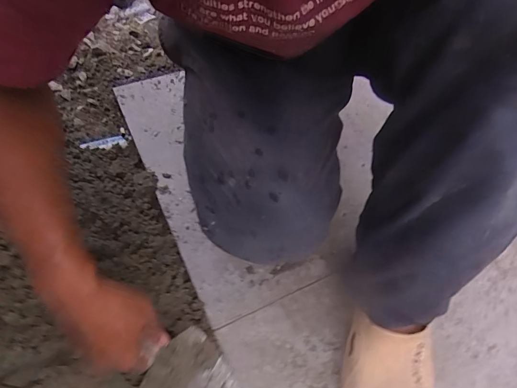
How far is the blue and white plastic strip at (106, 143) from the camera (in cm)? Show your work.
Edge pixels: (79, 146), (126, 141)
Real size ≈ 10.1 cm
Size in the image = √((126 − 79)² + (146 − 141)²) = 47 px
Focal length ≈ 370 px
Distance = focal length × real size / size in the image = 370 × 10.1 / 47 = 79.5 cm
